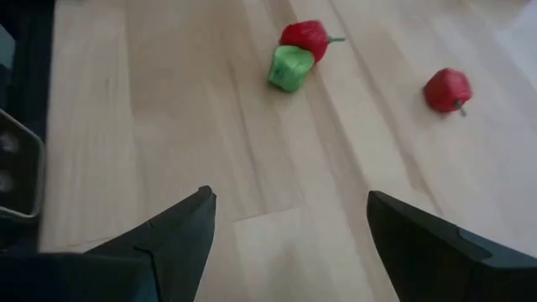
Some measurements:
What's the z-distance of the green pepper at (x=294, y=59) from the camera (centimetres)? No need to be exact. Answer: 19cm.
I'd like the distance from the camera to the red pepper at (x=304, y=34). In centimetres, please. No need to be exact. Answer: 20cm.
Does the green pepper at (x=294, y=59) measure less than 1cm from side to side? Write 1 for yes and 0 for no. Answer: 0
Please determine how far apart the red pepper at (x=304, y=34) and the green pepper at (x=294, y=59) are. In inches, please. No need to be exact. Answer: 1in.
